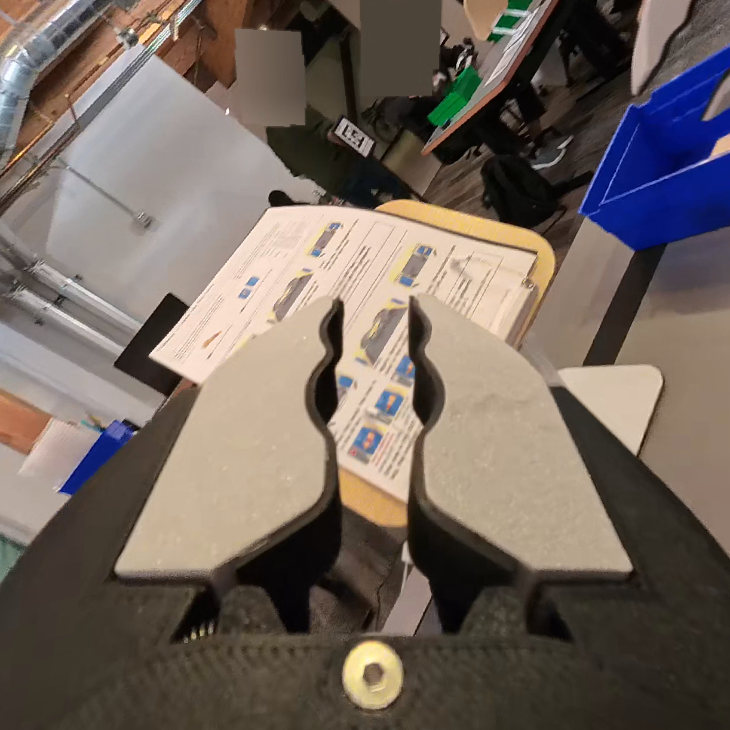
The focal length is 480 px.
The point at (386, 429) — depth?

It's about 463 millimetres away.

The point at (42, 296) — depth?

It's about 3986 millimetres away.

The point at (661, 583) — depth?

It's about 62 millimetres away.

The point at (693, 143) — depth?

It's about 649 millimetres away.

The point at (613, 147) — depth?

It's about 646 millimetres away.

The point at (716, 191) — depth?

It's about 490 millimetres away.

